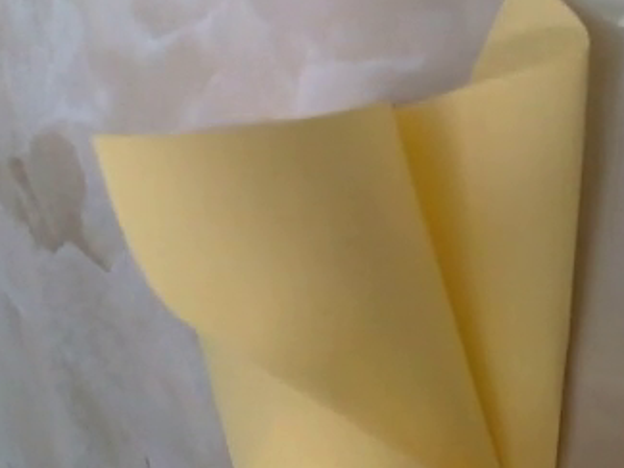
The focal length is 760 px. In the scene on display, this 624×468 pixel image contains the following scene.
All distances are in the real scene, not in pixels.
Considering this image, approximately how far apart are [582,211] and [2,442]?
231 millimetres

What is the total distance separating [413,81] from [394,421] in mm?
40

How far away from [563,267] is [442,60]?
0.077ft

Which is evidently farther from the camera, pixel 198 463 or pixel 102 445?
pixel 102 445

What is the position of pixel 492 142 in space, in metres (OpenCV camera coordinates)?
(0.017, -0.009, 0.069)

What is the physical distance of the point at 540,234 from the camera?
6.8 centimetres

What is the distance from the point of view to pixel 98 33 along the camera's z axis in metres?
0.13

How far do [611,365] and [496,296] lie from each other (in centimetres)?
1.3

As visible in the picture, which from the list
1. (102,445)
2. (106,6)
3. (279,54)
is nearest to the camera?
(279,54)

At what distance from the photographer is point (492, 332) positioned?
0.249 ft

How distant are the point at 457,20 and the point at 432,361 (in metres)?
0.04

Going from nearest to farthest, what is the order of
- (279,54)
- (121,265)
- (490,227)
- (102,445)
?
1. (490,227)
2. (279,54)
3. (121,265)
4. (102,445)

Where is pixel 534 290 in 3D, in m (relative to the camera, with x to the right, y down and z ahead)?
(0.021, 0.005, 0.070)

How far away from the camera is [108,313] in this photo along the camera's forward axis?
0.16 meters

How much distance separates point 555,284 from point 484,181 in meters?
0.01

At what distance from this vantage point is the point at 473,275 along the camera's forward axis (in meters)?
0.08

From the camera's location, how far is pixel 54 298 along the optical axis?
0.581 ft

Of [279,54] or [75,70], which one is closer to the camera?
[279,54]

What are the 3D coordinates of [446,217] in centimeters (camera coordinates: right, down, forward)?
(1.4, -0.2, 7.7)

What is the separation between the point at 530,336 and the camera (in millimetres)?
72

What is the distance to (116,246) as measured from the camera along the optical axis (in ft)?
0.47

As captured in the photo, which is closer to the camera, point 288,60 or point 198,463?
point 288,60

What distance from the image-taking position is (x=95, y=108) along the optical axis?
0.447ft
